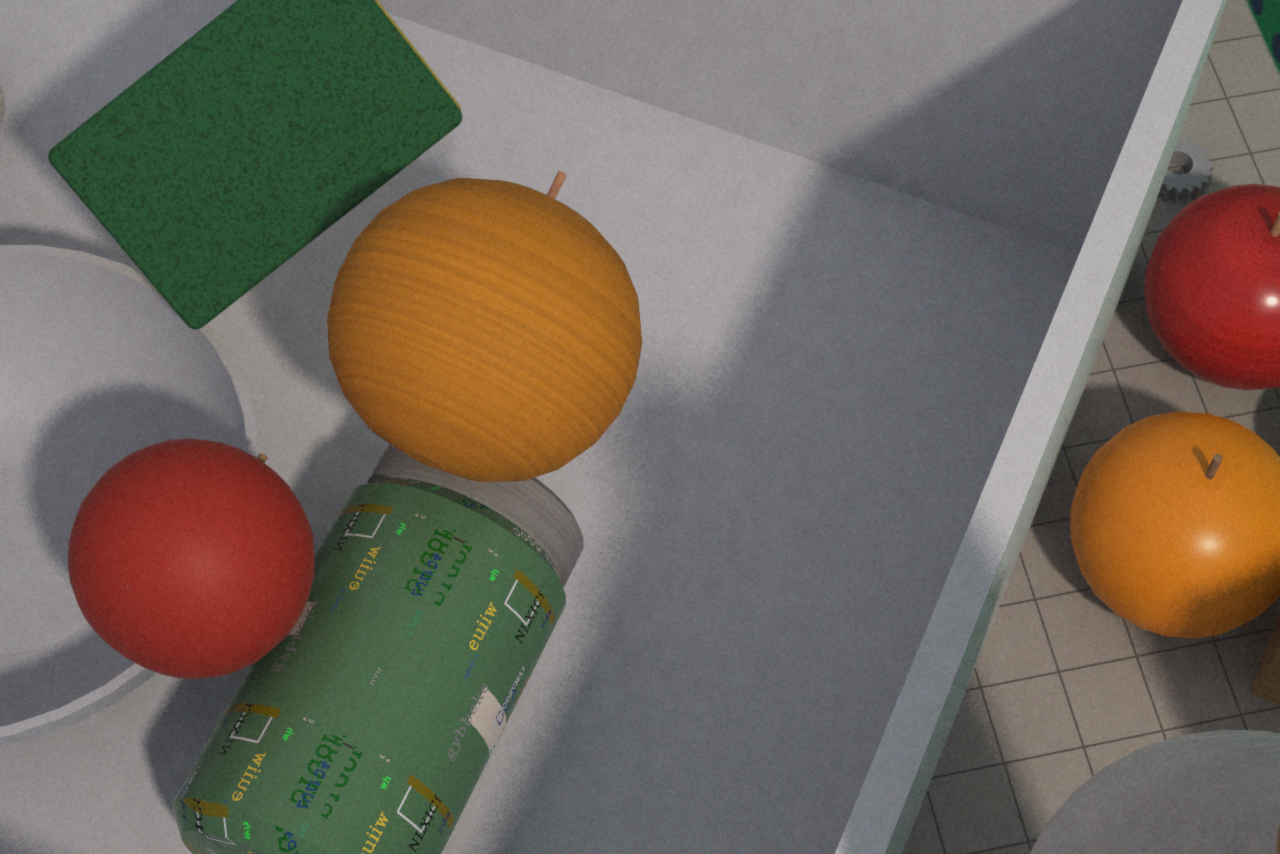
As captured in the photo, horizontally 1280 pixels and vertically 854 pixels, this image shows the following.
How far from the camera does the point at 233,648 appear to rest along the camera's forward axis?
21.08 inches

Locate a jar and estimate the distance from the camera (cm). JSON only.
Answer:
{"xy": [388, 671], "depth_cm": 55.1}

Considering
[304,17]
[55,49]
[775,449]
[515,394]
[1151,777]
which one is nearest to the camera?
[1151,777]

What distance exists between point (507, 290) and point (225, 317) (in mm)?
199

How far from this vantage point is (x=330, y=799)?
1.754 ft

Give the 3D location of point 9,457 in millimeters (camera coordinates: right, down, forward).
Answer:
(-196, 9, 660)

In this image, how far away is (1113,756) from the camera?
0.62 metres

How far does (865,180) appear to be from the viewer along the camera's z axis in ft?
2.35

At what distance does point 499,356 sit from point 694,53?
8.42 inches

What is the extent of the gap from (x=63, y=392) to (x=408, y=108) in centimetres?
15.4

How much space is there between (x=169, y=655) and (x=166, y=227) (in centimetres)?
12.9

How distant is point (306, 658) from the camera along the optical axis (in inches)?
21.81

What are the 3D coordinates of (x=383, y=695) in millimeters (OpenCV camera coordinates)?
(-66, 69, 548)

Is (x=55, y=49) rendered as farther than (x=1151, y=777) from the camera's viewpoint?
Yes

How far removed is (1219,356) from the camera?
0.64 metres

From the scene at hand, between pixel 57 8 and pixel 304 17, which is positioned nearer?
pixel 304 17

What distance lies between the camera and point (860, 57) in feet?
2.18

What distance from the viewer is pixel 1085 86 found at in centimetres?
63.2
